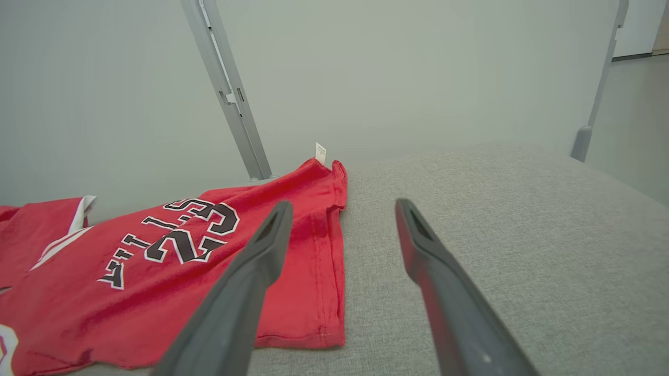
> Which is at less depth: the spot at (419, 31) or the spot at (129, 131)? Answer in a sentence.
The spot at (419, 31) is closer to the camera.
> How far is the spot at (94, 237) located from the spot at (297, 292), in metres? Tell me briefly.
About 0.275 m.
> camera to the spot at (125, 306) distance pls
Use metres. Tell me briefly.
About 0.232 m.
